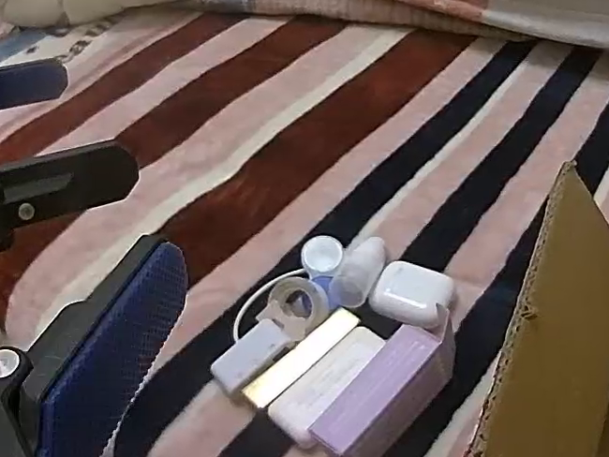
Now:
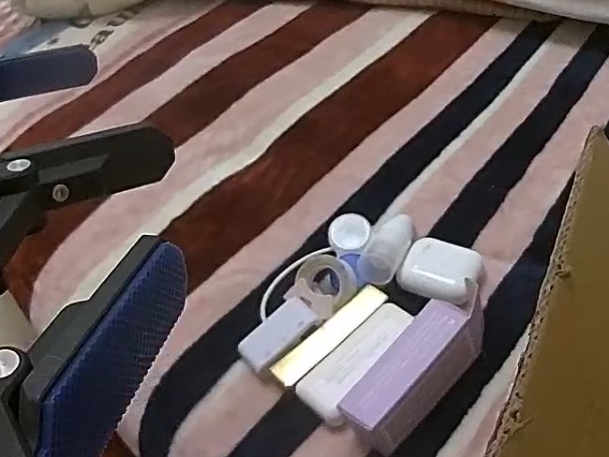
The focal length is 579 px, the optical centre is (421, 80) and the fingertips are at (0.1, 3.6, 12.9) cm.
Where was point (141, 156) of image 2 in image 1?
[107, 176]
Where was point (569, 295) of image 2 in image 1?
[534, 336]
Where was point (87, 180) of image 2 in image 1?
[53, 199]
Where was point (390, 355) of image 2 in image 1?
[361, 379]
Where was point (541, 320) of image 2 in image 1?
[506, 362]
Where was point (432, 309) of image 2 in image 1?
[403, 334]
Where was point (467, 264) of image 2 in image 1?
[438, 289]
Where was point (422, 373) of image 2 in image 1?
[392, 398]
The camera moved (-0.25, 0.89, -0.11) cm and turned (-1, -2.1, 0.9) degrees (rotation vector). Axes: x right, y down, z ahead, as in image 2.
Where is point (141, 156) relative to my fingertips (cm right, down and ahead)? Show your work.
Same point in image 1: (107, 176)
Lens distortion: too large to triangulate
Estimated depth ≈ 14.8 cm
Right of the camera ≈ -7.8 cm
Down from the camera ≈ 2.1 cm
From the fingertips = (right, down, depth) - fingertips = (-7.8, 2.1, 14.8) - (0.1, 3.6, 12.9) = (-7.9, -1.5, 1.9) cm
Between the fingers? no
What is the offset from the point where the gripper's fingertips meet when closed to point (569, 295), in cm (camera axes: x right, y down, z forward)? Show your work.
Same point in image 1: (534, 336)
Lens distortion: too large to triangulate
Estimated depth ≈ 16.0 cm
Right of the camera ≈ 4.4 cm
Down from the camera ≈ 6.4 cm
From the fingertips = (right, down, depth) - fingertips = (4.4, 6.4, 16.0) - (0.1, 3.6, 12.9) = (4.3, 2.8, 3.1) cm
Between the fingers? no
